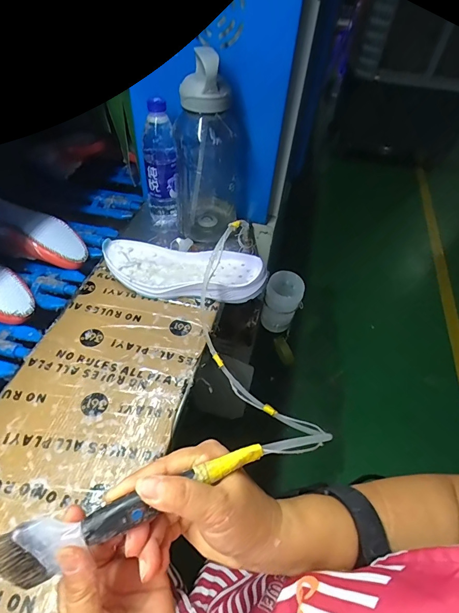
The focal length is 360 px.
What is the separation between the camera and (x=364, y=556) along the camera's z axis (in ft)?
0.853

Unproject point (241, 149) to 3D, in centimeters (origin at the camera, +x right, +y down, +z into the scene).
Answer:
(2.2, -29.0, 67.0)

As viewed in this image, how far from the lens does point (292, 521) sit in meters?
0.256

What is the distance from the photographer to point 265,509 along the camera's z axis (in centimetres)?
25.0

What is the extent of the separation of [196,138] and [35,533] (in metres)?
0.569

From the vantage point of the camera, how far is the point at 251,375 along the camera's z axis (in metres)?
1.173

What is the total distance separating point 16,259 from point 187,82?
0.461 metres

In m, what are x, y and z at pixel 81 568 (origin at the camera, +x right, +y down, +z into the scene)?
(-0.083, 0.148, 0.205)

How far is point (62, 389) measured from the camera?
0.494 meters

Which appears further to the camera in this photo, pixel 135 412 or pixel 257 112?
pixel 257 112

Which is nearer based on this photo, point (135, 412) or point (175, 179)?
point (135, 412)

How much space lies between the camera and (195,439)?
1.312 meters

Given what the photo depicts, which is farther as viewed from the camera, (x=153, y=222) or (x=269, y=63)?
(x=153, y=222)

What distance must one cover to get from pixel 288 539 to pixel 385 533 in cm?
7.9

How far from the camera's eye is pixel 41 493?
1.344 feet

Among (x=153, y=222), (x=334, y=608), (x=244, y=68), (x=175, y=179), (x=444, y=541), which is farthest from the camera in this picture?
(x=153, y=222)

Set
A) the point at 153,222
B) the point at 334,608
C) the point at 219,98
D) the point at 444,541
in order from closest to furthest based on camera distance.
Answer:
the point at 334,608 → the point at 444,541 → the point at 219,98 → the point at 153,222

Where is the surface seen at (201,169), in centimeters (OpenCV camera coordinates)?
(-5.0, -24.4, 64.5)

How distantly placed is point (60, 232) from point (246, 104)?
1.384 feet

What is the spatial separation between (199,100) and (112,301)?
34.1 centimetres

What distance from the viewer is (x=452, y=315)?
2.138 metres

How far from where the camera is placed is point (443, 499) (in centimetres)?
29.8

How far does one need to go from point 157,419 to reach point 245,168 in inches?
19.36
